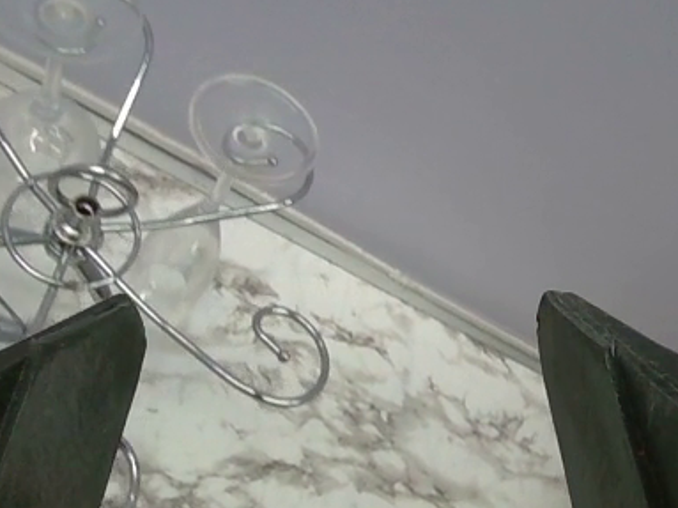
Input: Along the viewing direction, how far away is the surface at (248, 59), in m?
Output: 0.635 m.
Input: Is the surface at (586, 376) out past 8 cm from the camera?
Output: Yes.
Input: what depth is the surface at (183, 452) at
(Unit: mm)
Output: 614 mm.
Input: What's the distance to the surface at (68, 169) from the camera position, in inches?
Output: 11.0 in.
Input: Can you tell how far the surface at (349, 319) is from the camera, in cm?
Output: 77.0 cm.
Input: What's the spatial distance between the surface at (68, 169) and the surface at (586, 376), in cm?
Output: 22.7 cm.
